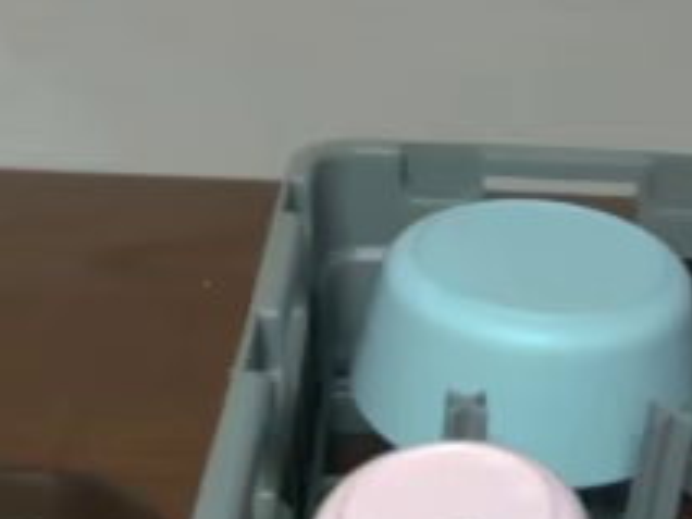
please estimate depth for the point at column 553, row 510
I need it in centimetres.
20.6

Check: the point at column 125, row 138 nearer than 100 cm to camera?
Yes.

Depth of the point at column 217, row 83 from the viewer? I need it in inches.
24.0

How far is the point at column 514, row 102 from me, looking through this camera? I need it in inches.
23.7

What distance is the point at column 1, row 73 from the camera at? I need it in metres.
0.615

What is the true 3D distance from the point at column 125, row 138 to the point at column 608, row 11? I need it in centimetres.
28.1

